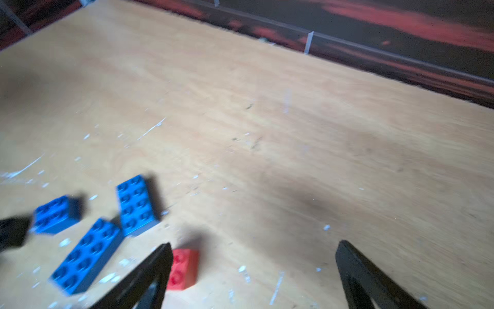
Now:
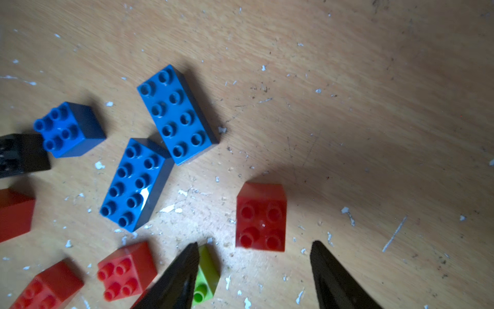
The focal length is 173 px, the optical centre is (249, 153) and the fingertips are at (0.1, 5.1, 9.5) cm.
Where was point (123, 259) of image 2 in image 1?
out of view
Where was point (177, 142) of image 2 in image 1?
[130, 218]
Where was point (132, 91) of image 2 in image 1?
[111, 189]
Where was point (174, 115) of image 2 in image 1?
[133, 201]
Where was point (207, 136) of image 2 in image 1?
[152, 214]
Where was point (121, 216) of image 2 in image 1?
[67, 279]
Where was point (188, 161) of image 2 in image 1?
[135, 234]
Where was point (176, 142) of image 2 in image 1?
[130, 218]
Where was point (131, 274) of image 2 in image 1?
out of view
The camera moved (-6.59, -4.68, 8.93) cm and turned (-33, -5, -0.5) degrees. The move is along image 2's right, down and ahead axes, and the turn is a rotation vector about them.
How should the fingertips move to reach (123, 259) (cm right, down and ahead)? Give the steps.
Same point in image 1: out of view, so can't triangulate
Estimated depth ≈ 13.8 cm
Right of the camera ≈ -10.1 cm
Down from the camera ≈ 7.9 cm
Offset = (right, down, depth) − fingertips = (-10.1, 7.9, 13.8) − (0.1, 5.1, 9.5) = (-10.2, 2.8, 4.3) cm
Is that point where the fingertips would close? no
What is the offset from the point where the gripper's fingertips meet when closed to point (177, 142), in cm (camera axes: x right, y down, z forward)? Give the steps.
Same point in image 1: (130, 218)
Lens distortion: small, but non-square pixels can throw off triangulation
Estimated depth ≈ 12.8 cm
Right of the camera = (x − centre x) × depth ÷ focal length = (177 − 249) × 12.8 ÷ 173 = -5.3 cm
Down from the camera = (y − centre y) × depth ÷ focal length = (142 − 153) × 12.8 ÷ 173 = -0.8 cm
Offset = (right, down, depth) − fingertips = (-5.3, -0.8, 12.8) − (0.1, 5.1, 9.5) = (-5.4, -5.9, 3.3) cm
Is that point where the fingertips would close? no
